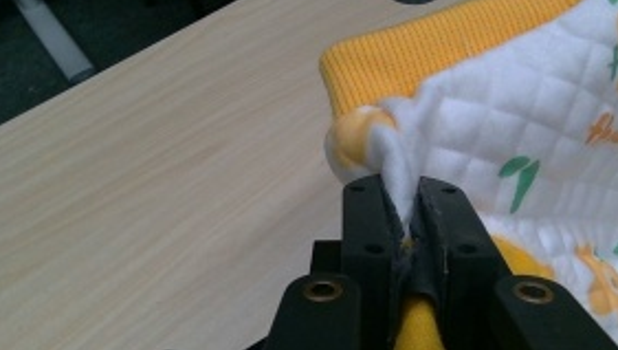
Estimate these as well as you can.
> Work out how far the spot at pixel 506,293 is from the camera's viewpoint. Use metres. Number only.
0.065
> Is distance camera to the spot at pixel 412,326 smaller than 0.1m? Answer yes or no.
Yes
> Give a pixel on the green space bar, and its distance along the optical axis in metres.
Not in view
